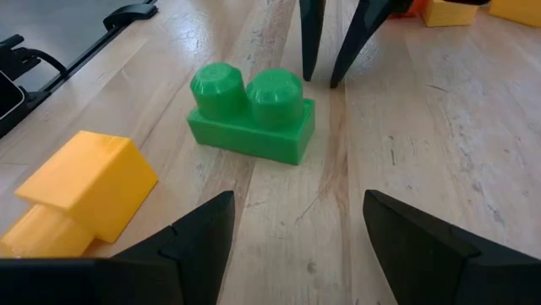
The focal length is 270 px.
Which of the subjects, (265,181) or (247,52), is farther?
(247,52)

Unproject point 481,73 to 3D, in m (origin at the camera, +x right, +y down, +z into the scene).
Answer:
(0.134, -0.051, 0.173)

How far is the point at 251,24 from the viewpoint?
266 millimetres

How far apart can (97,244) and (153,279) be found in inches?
3.78

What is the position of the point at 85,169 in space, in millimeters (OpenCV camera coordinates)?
(-77, 7, 113)

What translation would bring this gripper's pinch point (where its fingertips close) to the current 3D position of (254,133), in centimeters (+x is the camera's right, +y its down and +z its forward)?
(-1.9, -2.8, 2.5)

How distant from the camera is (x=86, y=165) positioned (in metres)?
0.114

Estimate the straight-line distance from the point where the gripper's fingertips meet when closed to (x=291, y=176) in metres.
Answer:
0.028

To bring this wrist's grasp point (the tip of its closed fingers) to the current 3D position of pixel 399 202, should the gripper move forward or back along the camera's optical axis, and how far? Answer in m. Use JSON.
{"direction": "back", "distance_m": 0.018}

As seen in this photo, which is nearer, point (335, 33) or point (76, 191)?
point (76, 191)

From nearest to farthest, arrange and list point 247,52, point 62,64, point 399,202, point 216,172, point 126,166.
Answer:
point 399,202 → point 126,166 → point 216,172 → point 247,52 → point 62,64

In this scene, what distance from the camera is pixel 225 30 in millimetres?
264

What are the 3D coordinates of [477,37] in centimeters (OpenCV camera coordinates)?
(15.3, -8.6, 20.2)

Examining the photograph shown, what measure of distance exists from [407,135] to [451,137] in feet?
0.069

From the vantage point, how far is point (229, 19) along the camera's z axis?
0.921ft

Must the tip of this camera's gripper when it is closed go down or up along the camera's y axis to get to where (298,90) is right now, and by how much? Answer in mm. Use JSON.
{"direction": "up", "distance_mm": 47}

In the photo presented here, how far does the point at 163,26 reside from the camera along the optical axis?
0.950ft

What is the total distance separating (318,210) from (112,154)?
0.093 metres

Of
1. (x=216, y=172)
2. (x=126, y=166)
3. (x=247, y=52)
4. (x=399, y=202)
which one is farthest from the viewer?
(x=247, y=52)

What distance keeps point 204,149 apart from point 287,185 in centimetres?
5.4

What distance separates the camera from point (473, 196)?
11.7 centimetres

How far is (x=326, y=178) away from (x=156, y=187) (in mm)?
87

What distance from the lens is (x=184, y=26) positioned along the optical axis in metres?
0.281

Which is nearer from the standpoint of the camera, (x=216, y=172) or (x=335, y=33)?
(x=216, y=172)

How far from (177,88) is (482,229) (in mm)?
198

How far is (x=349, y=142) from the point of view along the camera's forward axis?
5.78 inches

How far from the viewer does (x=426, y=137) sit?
0.143 m
